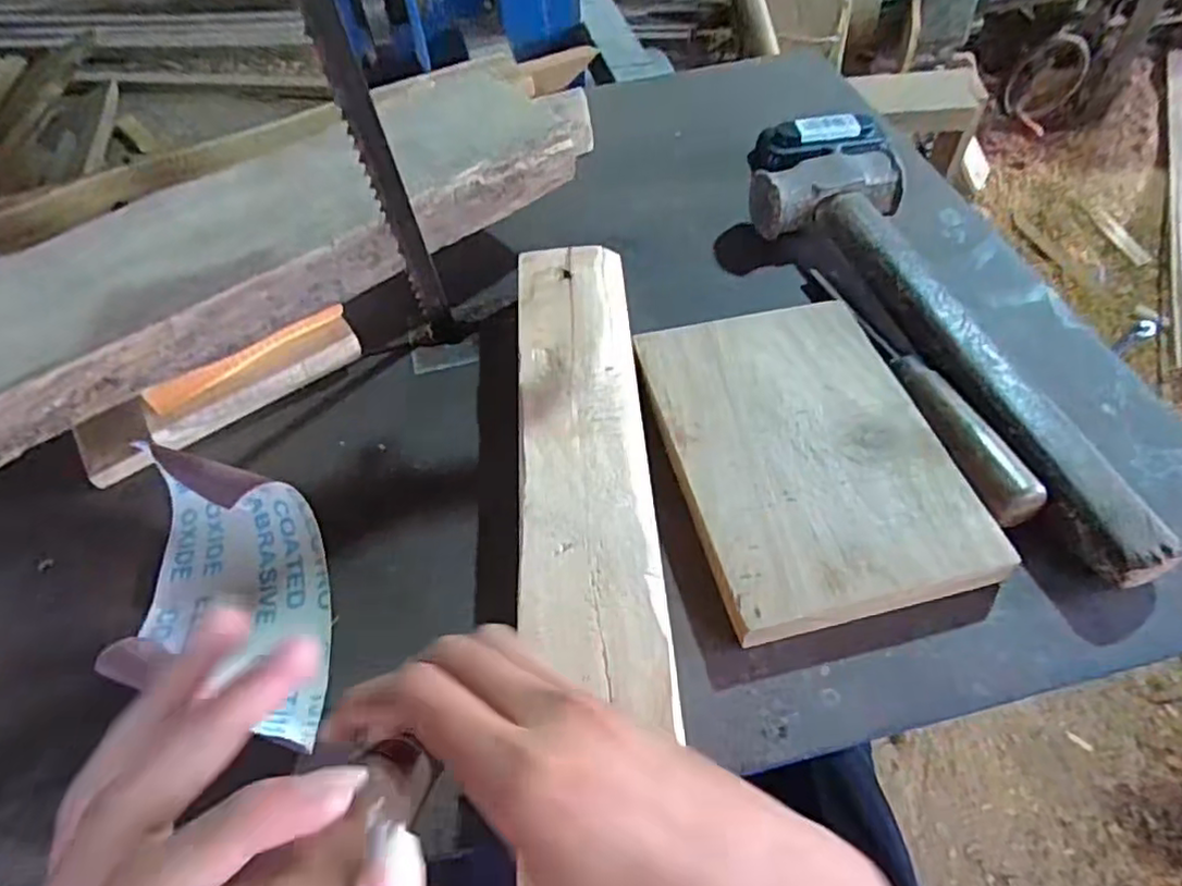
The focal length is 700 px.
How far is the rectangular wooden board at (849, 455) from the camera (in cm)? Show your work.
Opposite edges: (775, 309), (888, 613)
Actual size ≈ 18.6 cm
Size in the image = √((888 - 775)² + (613 - 309)²) = 324 px
Distance from the camera = focal length · actual size / size in the image = 700 · 18.6 / 324 = 40.2 cm
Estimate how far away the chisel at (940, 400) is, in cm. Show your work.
Opposite edges: (815, 269), (1011, 527)
Actual size ≈ 19.9 cm
Size in the image = √((1011 - 815)² + (527 - 269)²) = 324 px
Distance from the camera = focal length · actual size / size in the image = 700 · 19.9 / 324 = 43.0 cm
